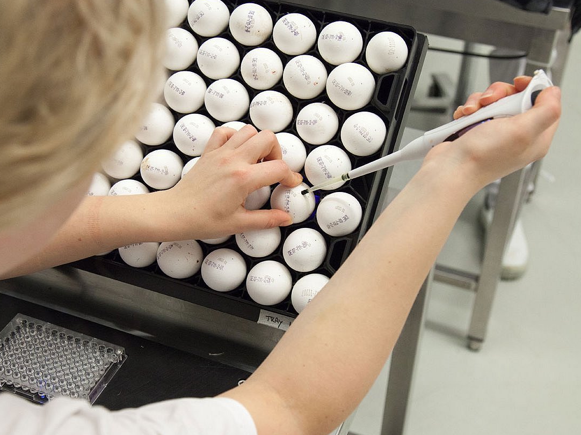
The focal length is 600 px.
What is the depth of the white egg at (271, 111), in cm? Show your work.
Edge pixels: (249, 111), (293, 111)
True span ≈ 6.2 cm
Apparent span = 293 − 249 = 44 px
Distance = focal length × true span ÷ apparent span = 600 × 6.2 ÷ 44 = 84.5 cm
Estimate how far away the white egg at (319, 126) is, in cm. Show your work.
Edge pixels: (295, 123), (339, 123)
True span ≈ 6.0 cm
Apparent span = 339 − 295 = 44 px
Distance = focal length × true span ÷ apparent span = 600 × 6.0 ÷ 44 = 81.8 cm
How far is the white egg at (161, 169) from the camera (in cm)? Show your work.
Edge pixels: (139, 169), (182, 169)
True span ≈ 6.0 cm
Apparent span = 182 − 139 = 43 px
Distance = focal length × true span ÷ apparent span = 600 × 6.0 ÷ 43 = 83.7 cm
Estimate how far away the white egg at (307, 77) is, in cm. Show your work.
Edge pixels: (282, 76), (327, 76)
True span ≈ 6.3 cm
Apparent span = 327 − 282 = 45 px
Distance = focal length × true span ÷ apparent span = 600 × 6.3 ÷ 45 = 84.0 cm
